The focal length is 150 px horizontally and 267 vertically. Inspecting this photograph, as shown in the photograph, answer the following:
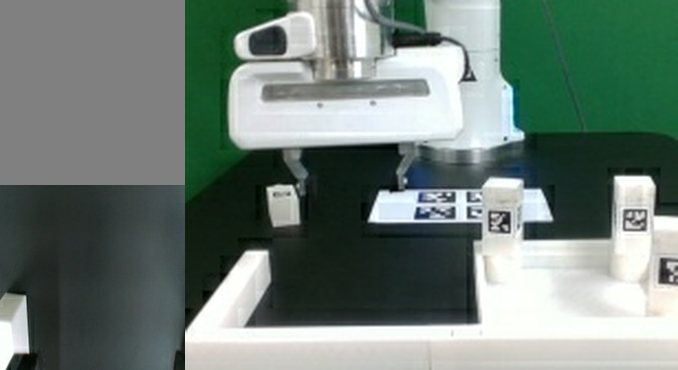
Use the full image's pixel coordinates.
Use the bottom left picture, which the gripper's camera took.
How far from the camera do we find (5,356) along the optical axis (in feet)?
0.452

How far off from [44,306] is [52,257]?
1.26 inches

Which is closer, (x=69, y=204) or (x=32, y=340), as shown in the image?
(x=69, y=204)

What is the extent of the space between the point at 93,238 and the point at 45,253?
0.047 metres

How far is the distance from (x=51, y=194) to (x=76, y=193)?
0.072ft

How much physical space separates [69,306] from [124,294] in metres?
0.058

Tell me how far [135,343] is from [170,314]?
1.62 inches

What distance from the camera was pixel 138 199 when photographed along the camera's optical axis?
139 millimetres

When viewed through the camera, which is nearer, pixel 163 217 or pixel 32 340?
pixel 163 217

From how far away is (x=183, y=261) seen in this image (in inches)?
5.84

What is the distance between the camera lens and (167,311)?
0.160 metres

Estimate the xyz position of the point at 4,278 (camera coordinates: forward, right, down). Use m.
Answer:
(0.160, -0.088, 0.001)

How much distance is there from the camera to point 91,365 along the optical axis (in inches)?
6.97

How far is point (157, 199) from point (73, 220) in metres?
0.076

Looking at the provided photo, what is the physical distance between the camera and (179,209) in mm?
139

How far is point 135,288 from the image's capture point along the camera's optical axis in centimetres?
15.6

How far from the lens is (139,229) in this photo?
144 millimetres

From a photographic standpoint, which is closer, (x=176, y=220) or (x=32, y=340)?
(x=176, y=220)

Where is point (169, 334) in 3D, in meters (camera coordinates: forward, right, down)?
(0.165, 0.084, 0.035)

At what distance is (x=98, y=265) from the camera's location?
15.3 cm

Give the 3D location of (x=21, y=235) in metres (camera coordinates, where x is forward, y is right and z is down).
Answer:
(0.150, -0.067, -0.022)
